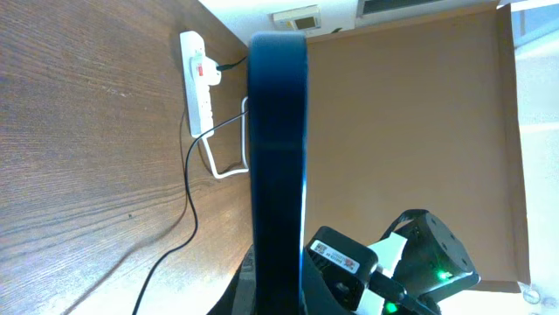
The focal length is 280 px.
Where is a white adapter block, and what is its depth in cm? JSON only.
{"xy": [201, 115], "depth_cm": 56.1}
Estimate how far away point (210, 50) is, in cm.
67.7
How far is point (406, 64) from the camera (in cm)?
89.4
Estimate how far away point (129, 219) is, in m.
0.381
